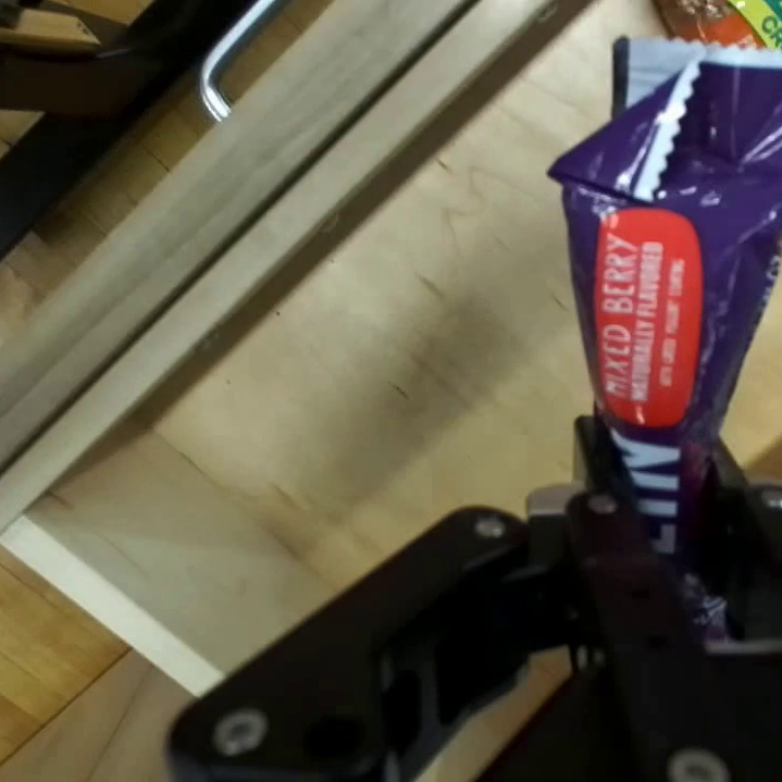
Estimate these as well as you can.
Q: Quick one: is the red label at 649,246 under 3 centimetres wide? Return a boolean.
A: true
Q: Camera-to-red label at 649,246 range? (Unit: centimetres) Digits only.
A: 12
